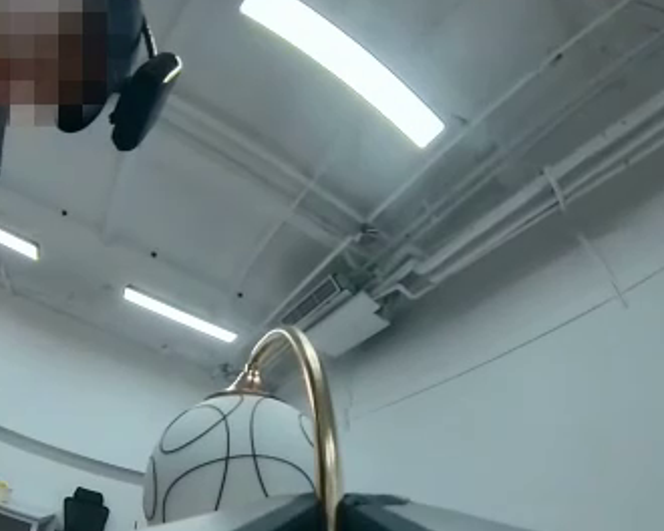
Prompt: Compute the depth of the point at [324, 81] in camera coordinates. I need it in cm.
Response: 204.6 centimeters

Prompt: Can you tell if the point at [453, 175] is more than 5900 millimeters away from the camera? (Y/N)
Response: N

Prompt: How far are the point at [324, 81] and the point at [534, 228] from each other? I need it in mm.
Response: 1841 millimeters

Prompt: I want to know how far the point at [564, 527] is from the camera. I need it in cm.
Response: 93.8 centimeters

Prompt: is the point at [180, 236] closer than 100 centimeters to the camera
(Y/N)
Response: N

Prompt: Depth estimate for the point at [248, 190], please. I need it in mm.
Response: 2386 millimeters

